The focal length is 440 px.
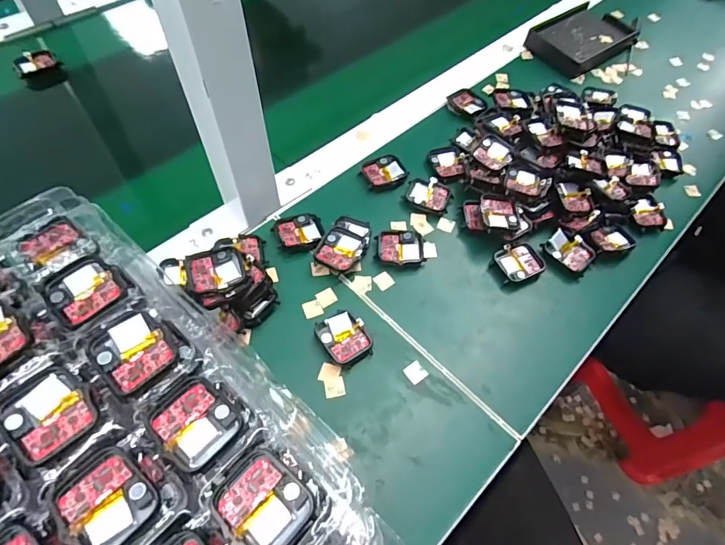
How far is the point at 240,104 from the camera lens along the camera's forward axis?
1.100ft

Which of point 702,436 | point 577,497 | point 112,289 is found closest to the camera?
point 112,289

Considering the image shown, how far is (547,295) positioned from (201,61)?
0.337m

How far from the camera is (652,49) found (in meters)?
0.639

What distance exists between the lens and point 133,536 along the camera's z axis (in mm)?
206

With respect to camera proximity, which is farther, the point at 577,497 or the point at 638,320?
the point at 577,497

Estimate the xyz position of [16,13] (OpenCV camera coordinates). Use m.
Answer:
(-0.459, -0.344, 0.622)

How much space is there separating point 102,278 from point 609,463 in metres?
1.165

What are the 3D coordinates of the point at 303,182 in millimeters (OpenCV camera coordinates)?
(-59, -92, 462)

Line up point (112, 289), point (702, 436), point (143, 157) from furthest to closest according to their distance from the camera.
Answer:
point (702, 436), point (143, 157), point (112, 289)

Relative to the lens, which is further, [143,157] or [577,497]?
[577,497]

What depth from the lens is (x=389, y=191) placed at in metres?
0.462

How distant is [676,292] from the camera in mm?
522

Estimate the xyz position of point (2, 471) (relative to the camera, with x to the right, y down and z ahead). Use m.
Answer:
(-0.172, 0.096, 0.217)

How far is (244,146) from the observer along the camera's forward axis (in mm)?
362

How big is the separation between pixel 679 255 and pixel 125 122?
2.794 feet

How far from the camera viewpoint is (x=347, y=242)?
0.410 meters

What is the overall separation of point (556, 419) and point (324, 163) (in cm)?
93.0

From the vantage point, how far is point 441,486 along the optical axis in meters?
0.315

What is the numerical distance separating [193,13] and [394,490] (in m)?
0.335

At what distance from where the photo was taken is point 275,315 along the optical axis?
38.5 centimetres

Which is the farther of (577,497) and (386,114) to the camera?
(577,497)

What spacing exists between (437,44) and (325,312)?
465mm
